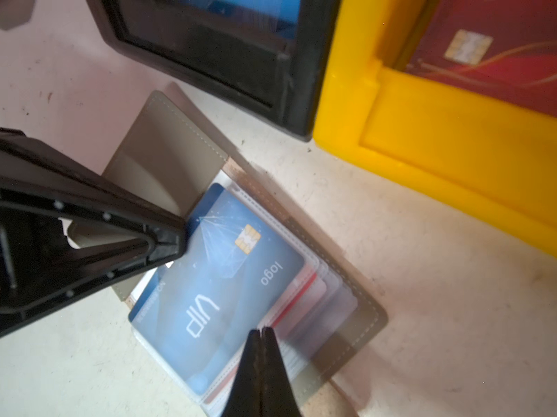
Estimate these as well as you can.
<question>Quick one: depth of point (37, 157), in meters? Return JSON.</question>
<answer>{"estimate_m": 0.089}</answer>
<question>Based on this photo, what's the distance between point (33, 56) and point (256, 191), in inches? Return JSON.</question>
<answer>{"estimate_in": 8.9}</answer>
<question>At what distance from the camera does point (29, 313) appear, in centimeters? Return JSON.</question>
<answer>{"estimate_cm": 8.6}</answer>
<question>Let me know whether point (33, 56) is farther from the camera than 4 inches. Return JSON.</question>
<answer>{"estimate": true}</answer>
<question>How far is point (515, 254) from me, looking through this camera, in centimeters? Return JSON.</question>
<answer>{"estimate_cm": 9.2}</answer>
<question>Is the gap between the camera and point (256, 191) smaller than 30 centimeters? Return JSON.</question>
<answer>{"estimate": true}</answer>
